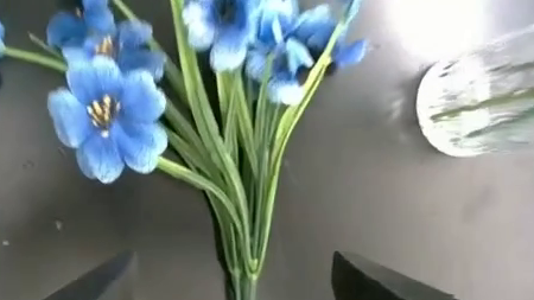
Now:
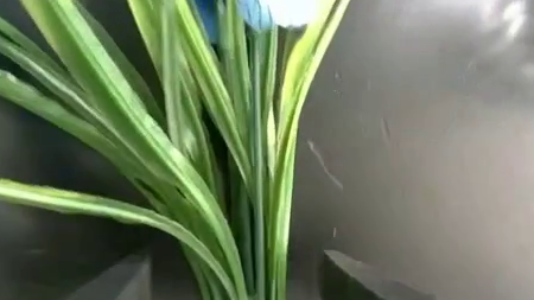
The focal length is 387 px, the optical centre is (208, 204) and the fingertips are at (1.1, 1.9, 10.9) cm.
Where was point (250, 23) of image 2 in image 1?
[268, 98]
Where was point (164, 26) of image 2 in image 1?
[231, 96]
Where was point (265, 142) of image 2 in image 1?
[267, 157]
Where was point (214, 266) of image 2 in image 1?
[234, 216]
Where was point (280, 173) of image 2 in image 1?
[272, 176]
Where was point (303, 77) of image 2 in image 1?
[287, 128]
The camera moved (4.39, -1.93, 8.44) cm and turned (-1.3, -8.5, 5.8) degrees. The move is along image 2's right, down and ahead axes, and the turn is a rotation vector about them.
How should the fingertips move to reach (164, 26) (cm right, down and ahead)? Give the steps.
In image 1: (231, 96)
Lens distortion: small
Corrected for the turn = (231, 96) rotated by (1.3, 8.5, -5.8) degrees = (278, 80)
Shift in x = 278 - 164 = 114 px
Pixels from centre = 278 - 208 = 70 px
Depth = (focal length * move right - pixels from centre * move ahead) / shift = (387 * 4.39 - 70 * 8.44) / 114 = (1698.93 - 590.8) / 114 = 1108.13 / 114 = 9.7 cm
Right of the camera = (x - centre x) * depth / focal length = (164 - 208) * 9.7 / 387 = -1.1 cm
Down from the camera = (y - centre y) * depth / focal length = (26 - 204) * 9.7 / 387 = -4.5 cm
Offset = (right, down, depth) - fingertips = (-1.1, -4.5, 9.7) - (1.1, 1.9, 10.9) = (-2.2, -6.4, -1.2) cm
Between the fingers? no
